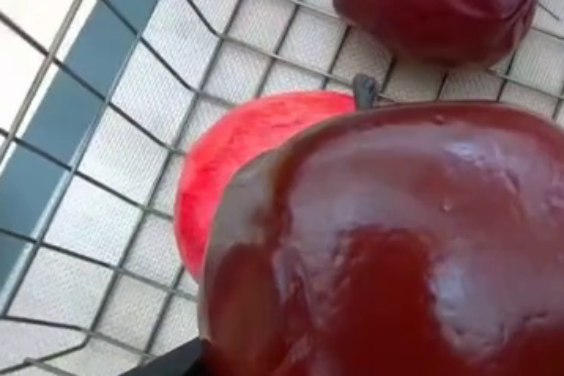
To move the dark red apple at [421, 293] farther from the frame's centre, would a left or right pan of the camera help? left
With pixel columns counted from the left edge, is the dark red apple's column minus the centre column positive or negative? positive
